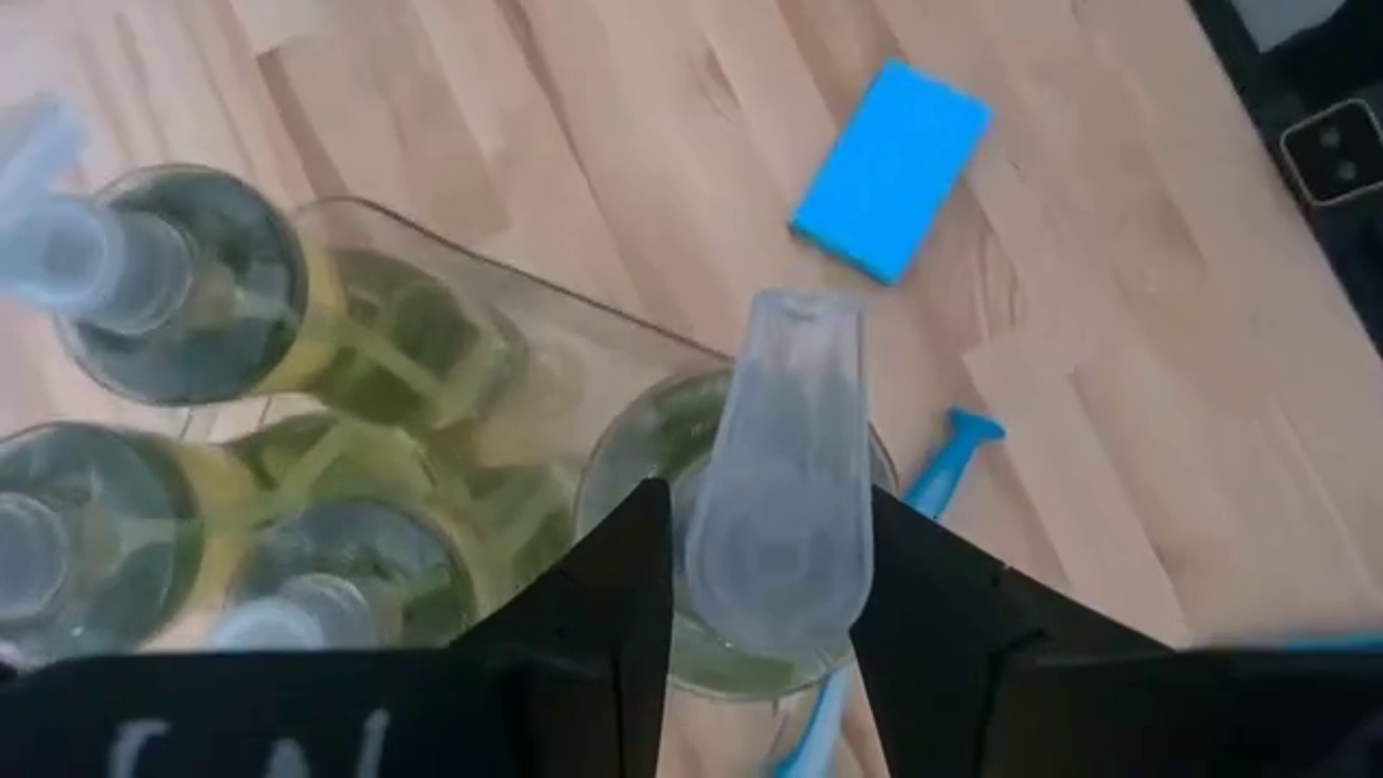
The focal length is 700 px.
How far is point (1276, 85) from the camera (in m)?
0.37
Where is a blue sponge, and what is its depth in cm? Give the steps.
Location: (904, 148)
Endpoints: (842, 256), (939, 86)
Size in the image = √((939 - 842)² + (256 - 86)²) = 196 px
Real size ≈ 10.3 cm
Depth = focal length × real size / size in the image = 700 × 10.3 / 196 = 36.8 cm
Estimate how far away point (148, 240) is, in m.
0.15
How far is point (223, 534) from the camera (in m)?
0.19
